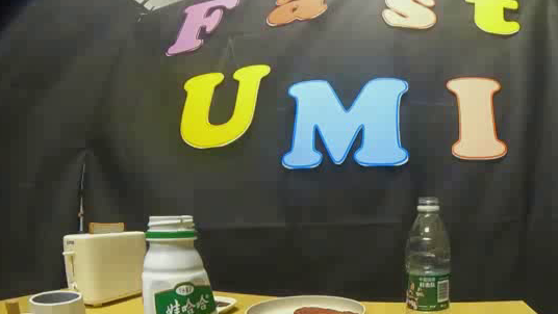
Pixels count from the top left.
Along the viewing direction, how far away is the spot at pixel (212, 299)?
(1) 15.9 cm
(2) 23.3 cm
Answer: 2
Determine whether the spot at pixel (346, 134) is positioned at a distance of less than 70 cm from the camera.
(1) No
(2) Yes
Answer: 1
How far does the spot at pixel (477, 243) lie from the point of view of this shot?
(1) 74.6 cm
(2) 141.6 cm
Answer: 1
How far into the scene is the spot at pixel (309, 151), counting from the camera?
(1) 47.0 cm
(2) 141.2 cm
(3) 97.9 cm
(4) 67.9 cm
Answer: 3
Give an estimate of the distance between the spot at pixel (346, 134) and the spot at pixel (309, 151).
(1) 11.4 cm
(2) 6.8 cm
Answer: 1
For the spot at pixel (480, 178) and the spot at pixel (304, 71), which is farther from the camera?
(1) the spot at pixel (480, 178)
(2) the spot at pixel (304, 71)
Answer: 2
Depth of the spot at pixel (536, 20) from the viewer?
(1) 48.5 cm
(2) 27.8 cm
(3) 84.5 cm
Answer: 3
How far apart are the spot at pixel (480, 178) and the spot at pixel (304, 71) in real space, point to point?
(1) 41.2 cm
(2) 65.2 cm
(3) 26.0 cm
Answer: 2
